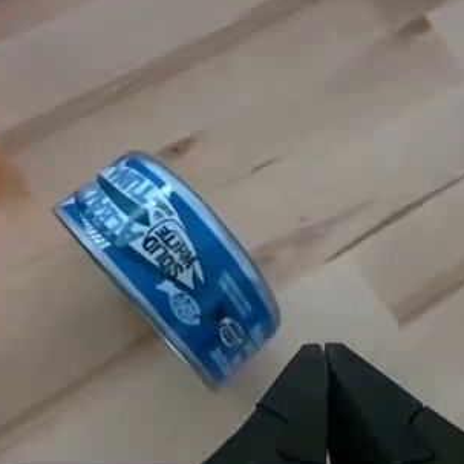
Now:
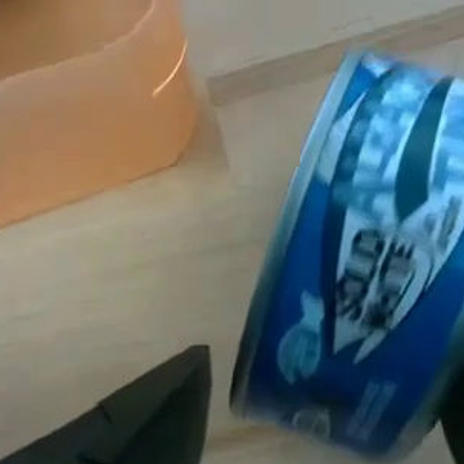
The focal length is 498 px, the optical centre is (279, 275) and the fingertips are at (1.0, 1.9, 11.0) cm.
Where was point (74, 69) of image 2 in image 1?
out of view
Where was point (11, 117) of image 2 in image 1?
out of view
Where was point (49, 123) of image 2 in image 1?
out of view
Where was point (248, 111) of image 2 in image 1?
[37, 152]
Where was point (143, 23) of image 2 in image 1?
out of view
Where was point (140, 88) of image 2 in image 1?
out of view
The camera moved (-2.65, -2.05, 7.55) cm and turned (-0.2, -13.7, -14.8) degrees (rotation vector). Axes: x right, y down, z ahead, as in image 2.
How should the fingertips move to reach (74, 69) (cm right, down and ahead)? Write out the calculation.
In image 1: out of view, so can't triangulate
Estimated depth ≈ 10.2 cm
Right of the camera = (x - centre x) * depth / focal length = (74 - 279) * 10.2 / 498 = -4.2 cm
Down from the camera = (y - centre y) * depth / focal length = (69 - 275) * 10.2 / 498 = -4.2 cm
From the fingertips = (right, down, depth) - fingertips = (-4.2, -4.2, 10.2) - (1.0, 1.9, 11.0) = (-5.2, -6.1, -0.8) cm
Would closing now pinch that exact spot? no
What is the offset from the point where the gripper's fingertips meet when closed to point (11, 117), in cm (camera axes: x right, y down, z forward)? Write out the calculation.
In image 1: out of view, so can't triangulate
Estimated depth ≈ 11.0 cm
Right of the camera = (x - centre x) * depth / focal length = (11 - 279) * 11.0 / 498 = -5.9 cm
Down from the camera = (y - centre y) * depth / focal length = (117 - 275) * 11.0 / 498 = -3.5 cm
From the fingertips = (right, down, depth) - fingertips = (-5.9, -3.5, 11.0) - (1.0, 1.9, 11.0) = (-6.9, -5.4, 0.0) cm
Would closing now pinch that exact spot? no
